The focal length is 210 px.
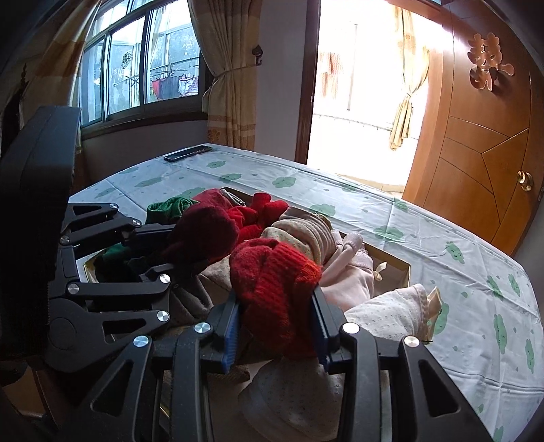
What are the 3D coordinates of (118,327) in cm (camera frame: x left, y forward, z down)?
(9.4, 9.1, 5.6)

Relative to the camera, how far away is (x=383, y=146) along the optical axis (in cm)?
251.8

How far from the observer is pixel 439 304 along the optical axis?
0.434 ft

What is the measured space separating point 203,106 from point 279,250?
1224 millimetres

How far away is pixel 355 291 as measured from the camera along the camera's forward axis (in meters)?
0.18

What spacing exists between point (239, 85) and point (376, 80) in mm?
2300

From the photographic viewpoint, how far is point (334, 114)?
2430 millimetres

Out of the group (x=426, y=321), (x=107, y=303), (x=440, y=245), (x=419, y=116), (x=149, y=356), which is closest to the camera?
(x=149, y=356)

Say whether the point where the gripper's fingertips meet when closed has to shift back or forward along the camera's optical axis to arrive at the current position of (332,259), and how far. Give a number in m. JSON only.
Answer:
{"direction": "forward", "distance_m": 0.076}

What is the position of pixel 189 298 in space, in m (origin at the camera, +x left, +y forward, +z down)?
(0.065, 0.148, 0.050)

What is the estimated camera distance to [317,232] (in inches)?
7.94

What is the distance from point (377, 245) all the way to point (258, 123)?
110.6 cm

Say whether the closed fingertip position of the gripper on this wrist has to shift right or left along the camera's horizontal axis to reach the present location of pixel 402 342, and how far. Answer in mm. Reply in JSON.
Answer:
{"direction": "right", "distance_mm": 50}

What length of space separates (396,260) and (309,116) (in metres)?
1.11

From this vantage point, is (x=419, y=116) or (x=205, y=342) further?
(x=419, y=116)

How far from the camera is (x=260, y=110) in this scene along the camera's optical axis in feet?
3.56

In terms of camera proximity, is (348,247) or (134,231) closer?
(134,231)

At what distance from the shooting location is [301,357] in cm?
10.5

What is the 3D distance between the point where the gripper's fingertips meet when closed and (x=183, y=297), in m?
0.07

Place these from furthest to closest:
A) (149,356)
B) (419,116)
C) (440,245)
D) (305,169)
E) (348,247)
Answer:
(419,116)
(305,169)
(440,245)
(348,247)
(149,356)

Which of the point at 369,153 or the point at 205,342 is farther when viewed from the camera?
the point at 369,153

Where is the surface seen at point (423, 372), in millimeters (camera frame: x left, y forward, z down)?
(-54, 48, 50)

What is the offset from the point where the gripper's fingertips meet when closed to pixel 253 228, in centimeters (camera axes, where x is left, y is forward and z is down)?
(2.4, 10.9, -4.2)

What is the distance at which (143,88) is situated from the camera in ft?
3.58

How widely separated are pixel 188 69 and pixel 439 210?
5.911 ft

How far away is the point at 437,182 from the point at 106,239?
51.40 inches

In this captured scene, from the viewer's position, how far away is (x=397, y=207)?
1.380ft
